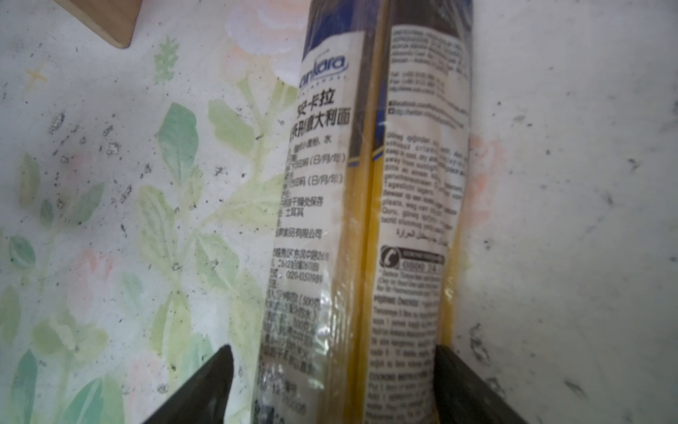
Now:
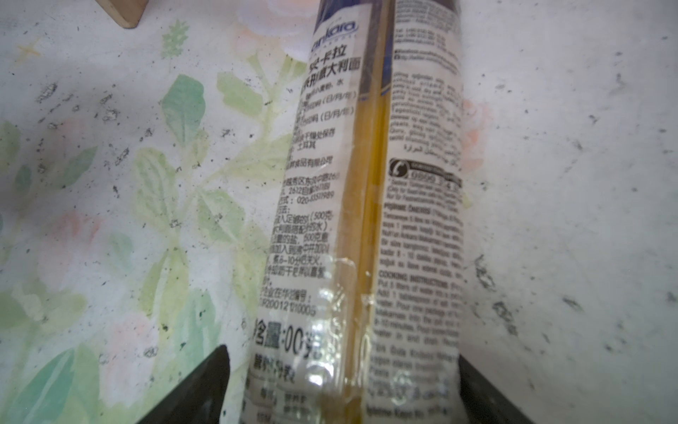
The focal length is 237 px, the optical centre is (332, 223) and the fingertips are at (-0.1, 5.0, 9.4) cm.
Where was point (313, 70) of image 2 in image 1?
[301, 115]
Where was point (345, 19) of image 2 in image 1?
[333, 53]
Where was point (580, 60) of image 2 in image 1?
[627, 82]
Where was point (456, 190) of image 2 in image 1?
[442, 273]
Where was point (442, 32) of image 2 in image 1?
[442, 75]
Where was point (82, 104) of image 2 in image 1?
[88, 136]
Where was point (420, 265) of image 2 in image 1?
[406, 361]
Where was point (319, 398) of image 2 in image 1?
out of view
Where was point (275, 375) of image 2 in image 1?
out of view
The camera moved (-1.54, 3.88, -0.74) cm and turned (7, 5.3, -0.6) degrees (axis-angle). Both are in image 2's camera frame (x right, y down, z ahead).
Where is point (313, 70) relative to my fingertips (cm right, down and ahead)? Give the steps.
Match in image 1: (301, 115)
Lens distortion: small
Without the rotation = (301, 115) rotated by (-7, -5.3, 0.6) degrees = (281, 146)
Parallax in y = 146 - 70 = 76 px
Pixels from centre = 146 - 223 = -77 px
Depth = (focal length * move down - pixels from centre * move ahead) / parallax = (237 * 3.88 - (-77) * (-0.74)) / 76 = (919.56 - 56.98) / 76 = 862.58 / 76 = 11.3 cm
Right of the camera ≈ -0.9 cm
Down from the camera ≈ -6.8 cm
Offset = (right, down, depth) - fingertips = (-0.9, -6.8, 11.3) - (-0.1, 5.0, 9.4) = (-0.8, -11.8, 1.9) cm
Is that point where the fingertips would close? no
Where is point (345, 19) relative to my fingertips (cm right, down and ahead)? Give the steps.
Match in image 1: (333, 53)
Lens distortion: small
Without the rotation = (333, 53) rotated by (-7, -5.3, 0.6) degrees = (313, 93)
Parallax in y = 93 - 19 = 74 px
Pixels from centre = 93 - 223 = -130 px
Depth = (focal length * move down - pixels from centre * move ahead) / parallax = (237 * 3.88 - (-130) * (-0.74)) / 74 = (919.56 - 96.2) / 74 = 823.36 / 74 = 11.1 cm
Right of the camera ≈ 0.6 cm
Down from the camera ≈ -8.9 cm
Offset = (right, down, depth) - fingertips = (0.6, -8.9, 11.1) - (-0.1, 5.0, 9.4) = (0.7, -13.9, 1.7) cm
Is that point where the fingertips would close? no
